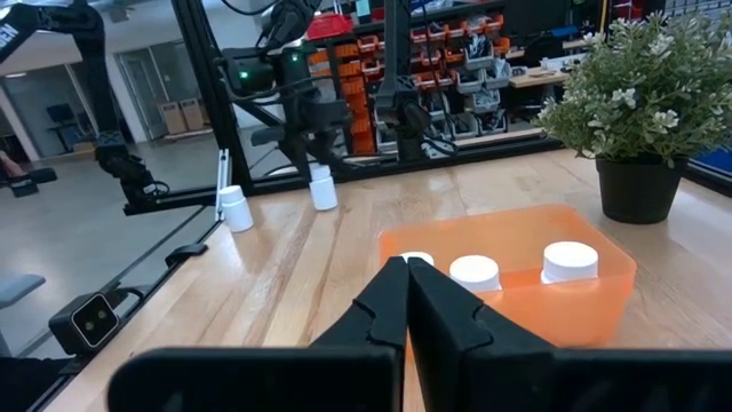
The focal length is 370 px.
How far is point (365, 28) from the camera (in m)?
2.321
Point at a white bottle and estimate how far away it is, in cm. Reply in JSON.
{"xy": [237, 213], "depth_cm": 60.6}
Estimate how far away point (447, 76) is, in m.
2.292
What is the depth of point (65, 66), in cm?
397.4
